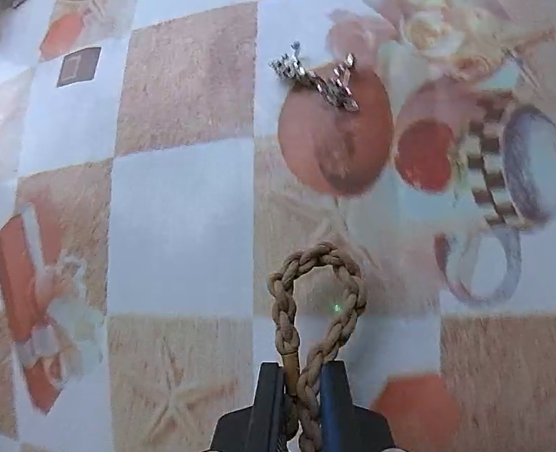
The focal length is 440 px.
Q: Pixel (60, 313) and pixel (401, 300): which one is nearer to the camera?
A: pixel (401, 300)
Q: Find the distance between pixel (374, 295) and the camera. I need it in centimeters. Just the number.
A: 14.3
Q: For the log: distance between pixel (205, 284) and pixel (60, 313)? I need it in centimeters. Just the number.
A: 7.5
